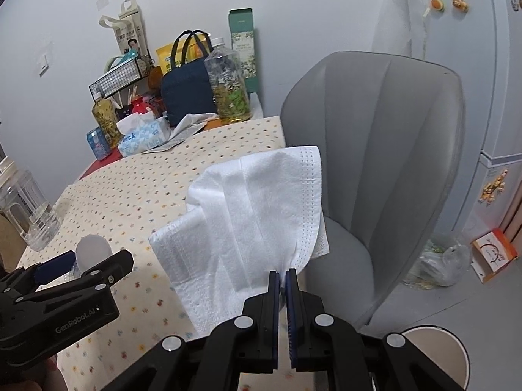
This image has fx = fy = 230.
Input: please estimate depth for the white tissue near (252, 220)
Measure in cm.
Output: 12 cm
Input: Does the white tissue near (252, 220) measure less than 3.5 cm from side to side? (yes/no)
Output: no
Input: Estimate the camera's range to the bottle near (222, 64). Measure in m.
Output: 0.45 m
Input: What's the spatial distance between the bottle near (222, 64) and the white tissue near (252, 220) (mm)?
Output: 504 mm
